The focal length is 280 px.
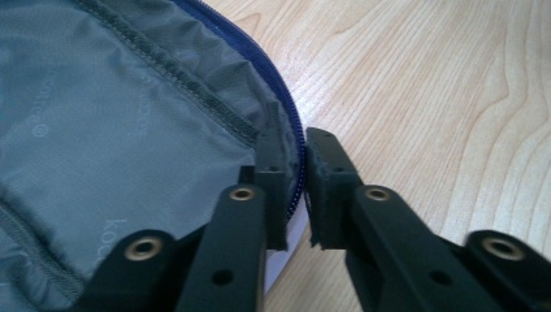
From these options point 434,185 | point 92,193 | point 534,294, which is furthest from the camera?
point 434,185

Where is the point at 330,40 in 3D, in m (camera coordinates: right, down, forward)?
(0.035, -0.073, 0.178)

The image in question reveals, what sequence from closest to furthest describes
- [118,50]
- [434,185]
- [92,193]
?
1. [92,193]
2. [434,185]
3. [118,50]

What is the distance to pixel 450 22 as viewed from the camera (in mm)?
194

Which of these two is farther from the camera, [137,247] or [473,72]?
[473,72]

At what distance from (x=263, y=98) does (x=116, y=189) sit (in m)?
0.080

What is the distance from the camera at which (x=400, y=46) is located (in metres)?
0.181

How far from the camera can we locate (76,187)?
122 mm

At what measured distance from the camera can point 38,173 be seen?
0.401 ft

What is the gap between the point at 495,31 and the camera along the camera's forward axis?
193 mm

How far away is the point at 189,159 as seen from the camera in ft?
0.445

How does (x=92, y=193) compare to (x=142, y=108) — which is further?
(x=142, y=108)

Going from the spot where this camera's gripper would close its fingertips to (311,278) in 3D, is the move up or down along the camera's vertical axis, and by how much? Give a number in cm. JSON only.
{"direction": "down", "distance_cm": 5.1}

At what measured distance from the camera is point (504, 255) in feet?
0.190

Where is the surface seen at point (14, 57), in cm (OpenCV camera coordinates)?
(-14.0, -5.3, 15.1)

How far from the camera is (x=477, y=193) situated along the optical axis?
14.4cm

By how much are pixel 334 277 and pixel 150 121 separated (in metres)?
0.117

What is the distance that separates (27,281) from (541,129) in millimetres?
258

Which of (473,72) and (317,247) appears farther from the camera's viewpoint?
(473,72)

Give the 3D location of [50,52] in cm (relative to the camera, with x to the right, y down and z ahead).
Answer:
(-12.7, -5.8, 15.7)

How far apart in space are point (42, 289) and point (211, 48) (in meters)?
0.133

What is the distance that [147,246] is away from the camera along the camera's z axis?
62 millimetres

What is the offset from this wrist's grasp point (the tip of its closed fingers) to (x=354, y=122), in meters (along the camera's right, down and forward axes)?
(0.033, -0.020, 0.043)

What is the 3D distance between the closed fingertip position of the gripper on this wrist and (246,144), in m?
0.041

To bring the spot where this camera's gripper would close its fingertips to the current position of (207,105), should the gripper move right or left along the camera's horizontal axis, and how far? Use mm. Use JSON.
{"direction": "left", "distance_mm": 47}

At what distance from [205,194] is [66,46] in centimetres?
12.4

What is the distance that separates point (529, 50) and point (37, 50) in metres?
0.306
